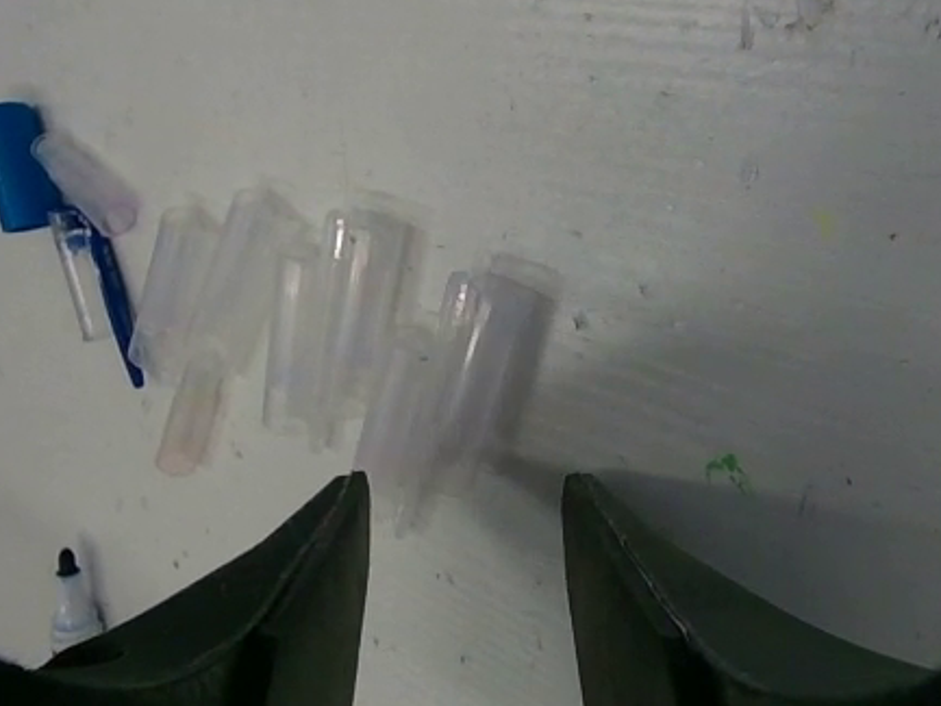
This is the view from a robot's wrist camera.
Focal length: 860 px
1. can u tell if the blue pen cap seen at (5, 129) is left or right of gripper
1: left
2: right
1
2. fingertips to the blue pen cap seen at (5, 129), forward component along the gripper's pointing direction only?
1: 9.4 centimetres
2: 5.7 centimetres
1
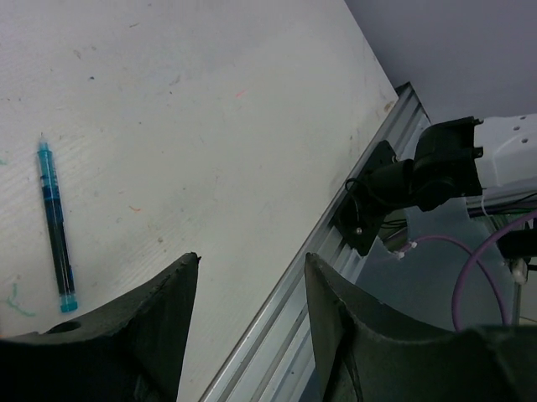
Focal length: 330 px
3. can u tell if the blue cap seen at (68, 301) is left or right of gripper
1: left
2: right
1
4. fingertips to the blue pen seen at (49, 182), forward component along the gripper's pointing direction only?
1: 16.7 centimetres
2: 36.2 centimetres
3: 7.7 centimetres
3
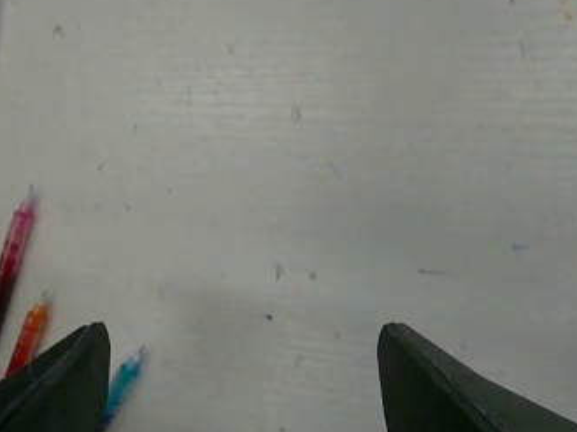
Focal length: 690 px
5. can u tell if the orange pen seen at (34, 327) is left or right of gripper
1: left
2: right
1
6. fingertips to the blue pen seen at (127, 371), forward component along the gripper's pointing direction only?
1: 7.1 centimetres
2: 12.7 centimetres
1
